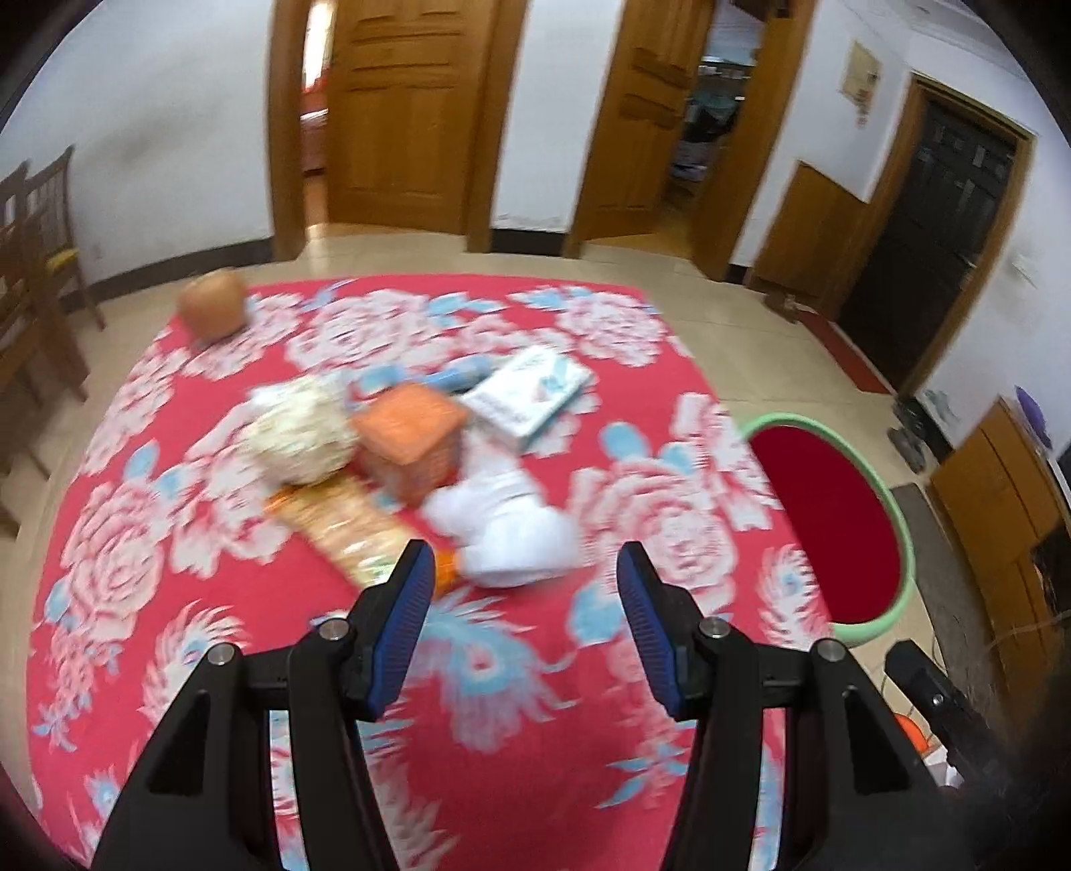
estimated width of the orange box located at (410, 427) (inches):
2.4
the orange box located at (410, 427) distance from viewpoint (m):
0.202
